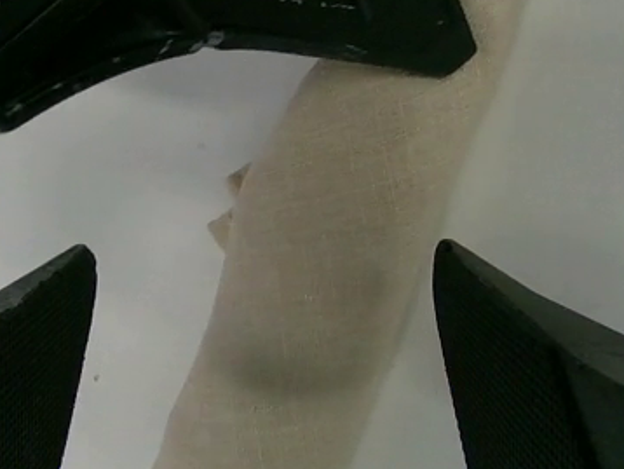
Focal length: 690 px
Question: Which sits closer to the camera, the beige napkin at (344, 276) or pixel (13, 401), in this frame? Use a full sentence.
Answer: Comparing how far the beige napkin at (344, 276) and pixel (13, 401) are from the camera, the nearer is pixel (13, 401).

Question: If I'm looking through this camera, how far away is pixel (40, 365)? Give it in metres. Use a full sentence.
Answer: From where the picture was taken, pixel (40, 365) is about 0.113 metres away.

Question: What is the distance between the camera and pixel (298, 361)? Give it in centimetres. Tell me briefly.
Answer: Pixel (298, 361) has a depth from the camera of 19.5 centimetres.

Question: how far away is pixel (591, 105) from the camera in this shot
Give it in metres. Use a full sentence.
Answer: From where the picture was taken, pixel (591, 105) is about 0.180 metres away.

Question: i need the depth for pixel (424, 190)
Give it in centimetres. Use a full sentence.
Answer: From the viewpoint of this photo, pixel (424, 190) is 18.1 centimetres away.

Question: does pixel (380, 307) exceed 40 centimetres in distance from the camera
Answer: no

